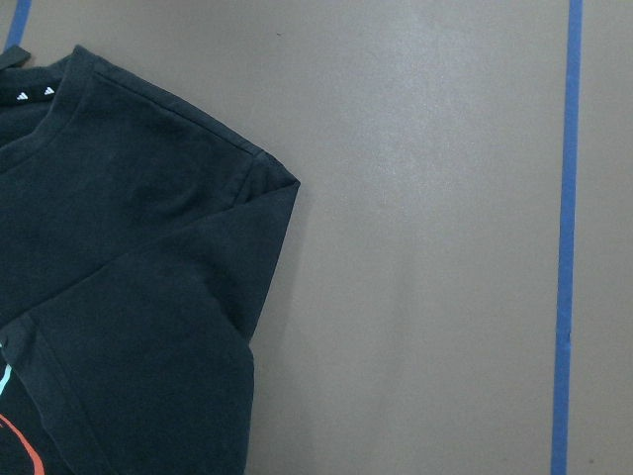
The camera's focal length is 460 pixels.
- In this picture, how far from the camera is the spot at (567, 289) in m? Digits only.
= 0.304
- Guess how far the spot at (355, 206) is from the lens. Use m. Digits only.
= 0.310
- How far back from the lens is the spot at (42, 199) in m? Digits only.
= 0.303
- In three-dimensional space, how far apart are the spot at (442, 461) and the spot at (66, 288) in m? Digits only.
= 0.262
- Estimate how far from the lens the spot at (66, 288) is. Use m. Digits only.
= 0.296
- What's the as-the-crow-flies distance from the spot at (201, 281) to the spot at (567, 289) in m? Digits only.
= 0.241
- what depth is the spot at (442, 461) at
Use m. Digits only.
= 0.283
